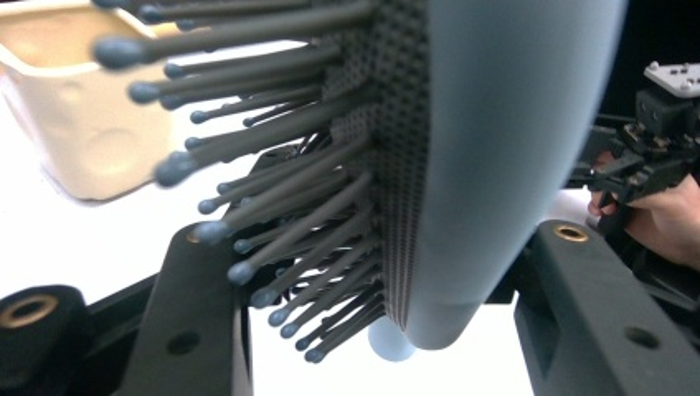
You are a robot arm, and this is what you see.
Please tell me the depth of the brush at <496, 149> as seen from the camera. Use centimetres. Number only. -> 4.8
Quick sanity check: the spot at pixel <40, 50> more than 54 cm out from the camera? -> No
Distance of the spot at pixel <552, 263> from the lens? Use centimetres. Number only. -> 7.1
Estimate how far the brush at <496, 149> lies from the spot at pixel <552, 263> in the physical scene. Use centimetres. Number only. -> 3.7
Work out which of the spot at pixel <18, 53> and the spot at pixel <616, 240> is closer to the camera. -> spot at pixel <18, 53>
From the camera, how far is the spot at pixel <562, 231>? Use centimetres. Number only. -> 8.0
